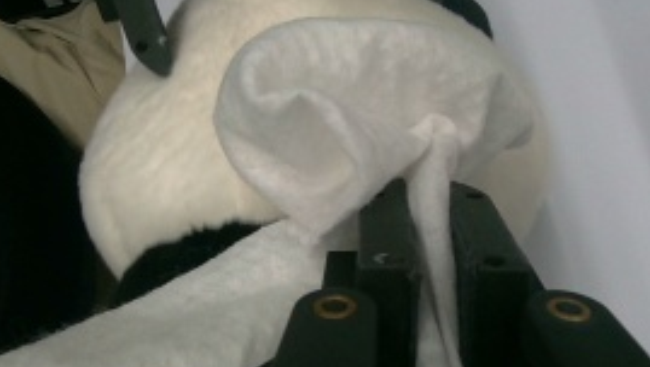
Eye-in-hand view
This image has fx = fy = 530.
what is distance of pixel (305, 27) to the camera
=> Approximately 10.8 centimeters.
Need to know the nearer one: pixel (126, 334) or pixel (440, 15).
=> Pixel (126, 334) is closer to the camera.
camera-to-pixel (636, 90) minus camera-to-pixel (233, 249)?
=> Close to 12.4 centimeters.
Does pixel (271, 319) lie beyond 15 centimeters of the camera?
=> No
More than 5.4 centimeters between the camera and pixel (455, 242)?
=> Yes
